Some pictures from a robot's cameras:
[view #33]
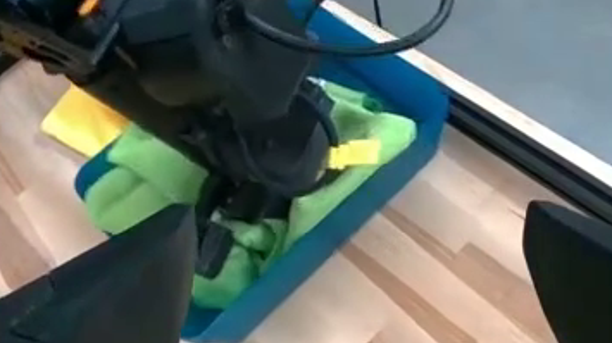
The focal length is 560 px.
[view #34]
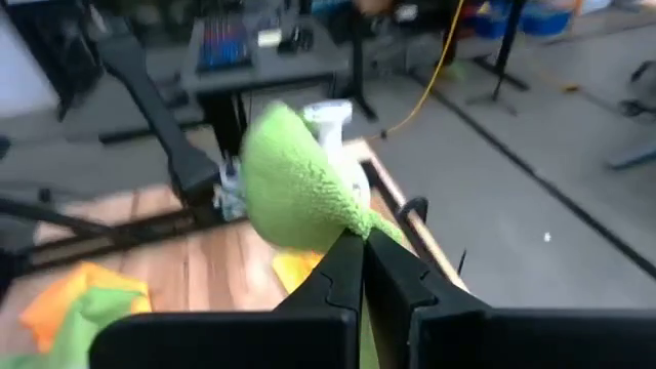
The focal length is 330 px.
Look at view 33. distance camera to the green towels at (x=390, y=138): 38 cm
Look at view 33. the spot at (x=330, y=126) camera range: 34 cm
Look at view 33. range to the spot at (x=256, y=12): 26 cm
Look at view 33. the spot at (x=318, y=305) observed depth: 43 cm
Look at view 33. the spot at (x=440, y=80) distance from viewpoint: 48 cm
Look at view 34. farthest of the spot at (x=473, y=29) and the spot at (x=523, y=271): The spot at (x=473, y=29)
